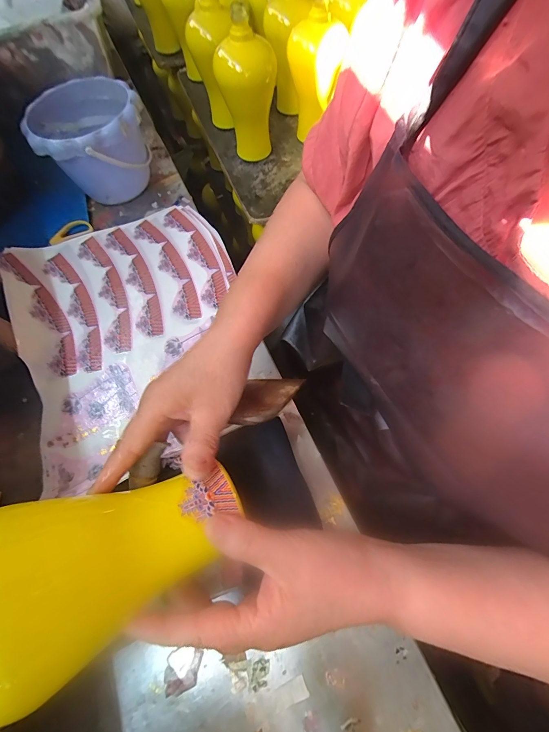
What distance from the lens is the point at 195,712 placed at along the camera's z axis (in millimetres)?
265

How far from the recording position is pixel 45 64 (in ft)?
1.931

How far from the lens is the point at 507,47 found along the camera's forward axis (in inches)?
5.75

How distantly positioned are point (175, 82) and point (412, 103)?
48.68 inches

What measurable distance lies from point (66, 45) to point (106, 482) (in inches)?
29.50

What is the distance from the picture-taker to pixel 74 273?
0.466m

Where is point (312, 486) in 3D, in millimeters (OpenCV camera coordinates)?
(38, 122, 328)

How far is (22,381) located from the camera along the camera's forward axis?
0.394 meters

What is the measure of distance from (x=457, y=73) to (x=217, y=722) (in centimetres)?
46.2

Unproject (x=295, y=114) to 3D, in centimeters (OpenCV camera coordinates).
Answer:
(4.8, -58.1, 75.1)

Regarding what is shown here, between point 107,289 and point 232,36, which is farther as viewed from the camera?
point 232,36

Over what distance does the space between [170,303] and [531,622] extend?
1.460ft

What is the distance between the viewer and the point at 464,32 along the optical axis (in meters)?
0.150

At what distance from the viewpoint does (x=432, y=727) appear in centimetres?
25.1

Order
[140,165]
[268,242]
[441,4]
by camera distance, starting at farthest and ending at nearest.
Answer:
[140,165], [268,242], [441,4]

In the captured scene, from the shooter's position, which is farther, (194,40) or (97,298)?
(194,40)

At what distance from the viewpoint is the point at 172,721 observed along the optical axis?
26.3cm

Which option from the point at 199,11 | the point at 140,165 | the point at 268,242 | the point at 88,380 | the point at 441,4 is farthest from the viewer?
the point at 199,11

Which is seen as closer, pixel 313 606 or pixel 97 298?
pixel 313 606

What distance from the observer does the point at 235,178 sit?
2.163ft

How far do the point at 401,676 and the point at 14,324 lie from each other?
0.538 meters

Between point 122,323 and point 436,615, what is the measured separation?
427 mm

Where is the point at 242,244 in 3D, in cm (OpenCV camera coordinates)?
(-10.2, -38.2, 102.3)
